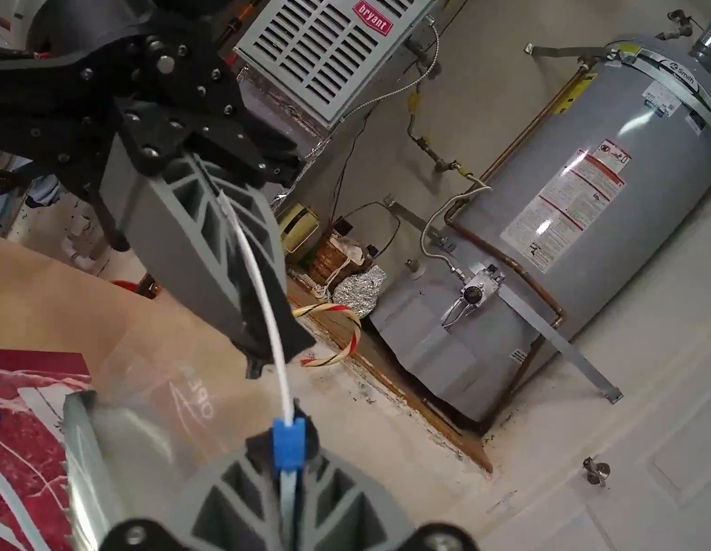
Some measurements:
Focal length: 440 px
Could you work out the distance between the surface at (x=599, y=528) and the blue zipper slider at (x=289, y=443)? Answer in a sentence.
I'd say 1.30 metres.

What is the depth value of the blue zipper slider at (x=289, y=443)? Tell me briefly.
0.10 metres or so.

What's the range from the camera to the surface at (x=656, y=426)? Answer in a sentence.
It's 1.15 metres away.

